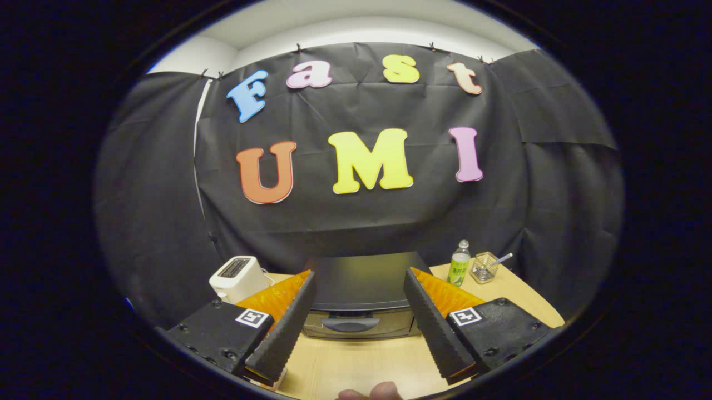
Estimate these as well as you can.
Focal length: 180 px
Where along the depth axis is the surface at column 317, row 326, counting from the camera? Tell me briefly.
=> Roughly 30.6 cm.
Where along the depth axis is the surface at column 400, row 130, counting from the camera? Tell me briefly.
=> Roughly 75.3 cm.
Where along the depth axis is the surface at column 357, row 170, counting from the camera? Tell me briefly.
=> Roughly 76.1 cm.
